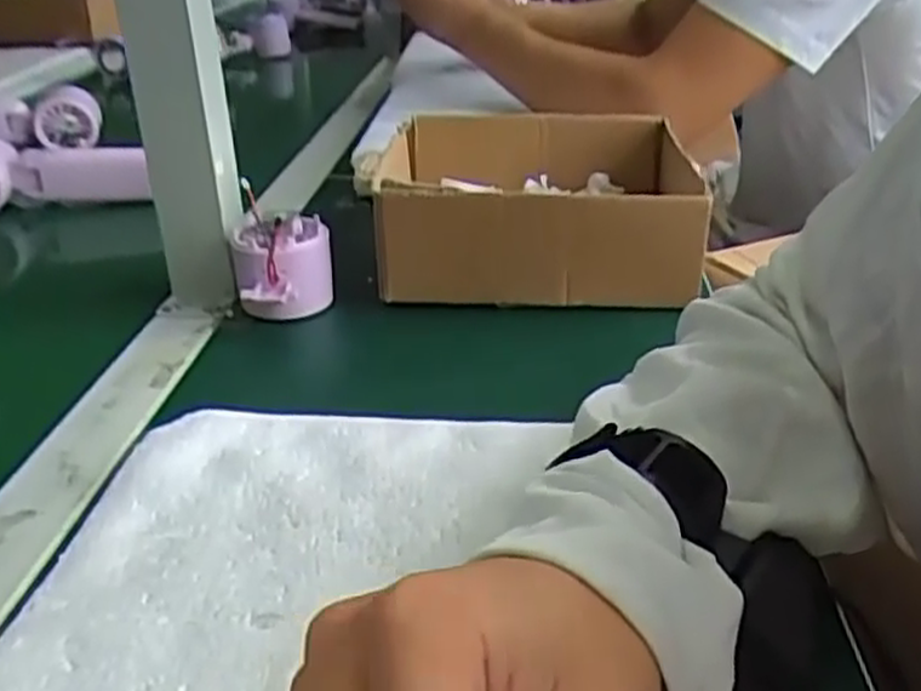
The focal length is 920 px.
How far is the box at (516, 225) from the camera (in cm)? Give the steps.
Edge pixels: (372, 205), (712, 209)
Real size ≈ 24.1 cm
Size in pixels = √((712 − 372)² + (209 − 205)²) = 340 px
Depth = focal length × real size / size in pixels = 920 × 24.1 / 340 = 65.2 cm
